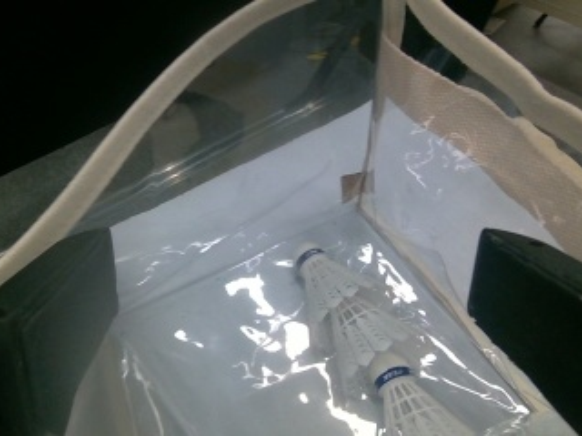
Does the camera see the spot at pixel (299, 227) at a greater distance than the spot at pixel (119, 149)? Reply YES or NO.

YES.

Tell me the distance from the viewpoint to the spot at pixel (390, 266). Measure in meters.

0.319

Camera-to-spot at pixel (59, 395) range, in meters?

0.063

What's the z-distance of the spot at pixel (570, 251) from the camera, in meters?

0.161

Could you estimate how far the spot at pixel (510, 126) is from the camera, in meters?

0.168

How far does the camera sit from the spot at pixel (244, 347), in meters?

0.286

